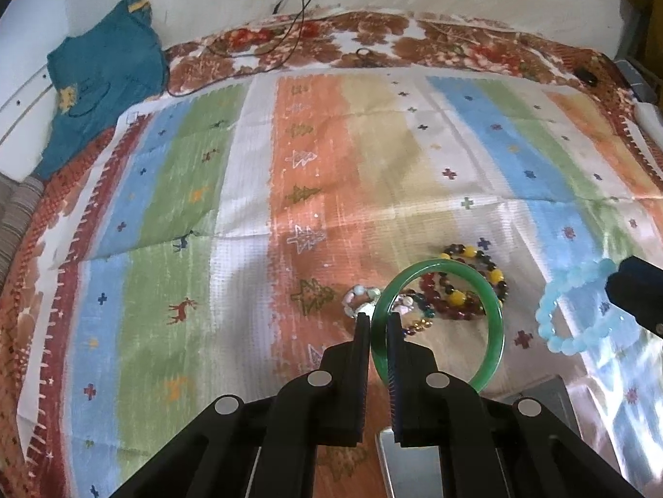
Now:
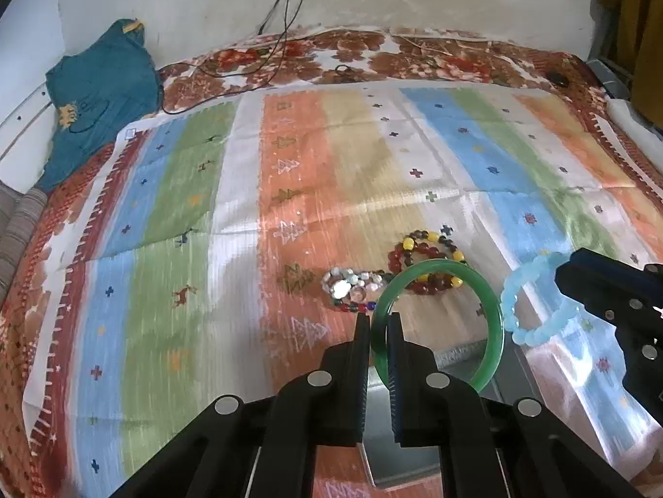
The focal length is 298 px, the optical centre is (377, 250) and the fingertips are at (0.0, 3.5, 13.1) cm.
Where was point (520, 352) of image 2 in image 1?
[562, 389]
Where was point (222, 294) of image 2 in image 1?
[226, 311]
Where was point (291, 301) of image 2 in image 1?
[307, 325]
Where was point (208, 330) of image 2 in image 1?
[211, 355]
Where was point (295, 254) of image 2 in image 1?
[313, 266]
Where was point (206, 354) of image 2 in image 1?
[208, 382]
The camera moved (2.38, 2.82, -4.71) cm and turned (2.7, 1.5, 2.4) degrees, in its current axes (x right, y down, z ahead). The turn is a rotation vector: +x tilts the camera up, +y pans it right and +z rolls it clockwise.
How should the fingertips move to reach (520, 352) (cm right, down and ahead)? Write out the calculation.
Same point in image 1: (562, 389)
Lens distortion: too large to triangulate
Estimated depth ≈ 21.4 cm
Right of the camera ≈ 11.7 cm
Down from the camera ≈ 8.3 cm
Offset = (right, down, depth) - fingertips = (11.7, 8.3, 21.4) - (0.0, 3.5, 13.1) = (11.7, 4.8, 8.3) cm
Would closing now pinch that exact spot? no
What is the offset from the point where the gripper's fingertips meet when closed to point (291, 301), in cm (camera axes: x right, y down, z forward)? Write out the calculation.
Same point in image 1: (307, 325)
Lens distortion: small
Corrected for the turn = (307, 325) rotated by (-2.7, -1.5, -2.4) degrees = (301, 344)
Shift in y = 344 - 301 = 43 px
Pixels from centre = 344 - 250 = 94 px
Depth = (focal length · move down - pixels from centre · move ahead) / shift = (298 · 2.82 - 94 · (-4.71)) / 43 = (840.36 - (-442.74)) / 43 = 1283.1 / 43 = 29.8 cm
Right of the camera ≈ -8.9 cm
Down from the camera ≈ 5.4 cm
Offset = (right, down, depth) - fingertips = (-8.9, 5.4, 29.8) - (0.0, 3.5, 13.1) = (-8.9, 1.9, 16.7) cm
Would closing now pinch that exact spot? no
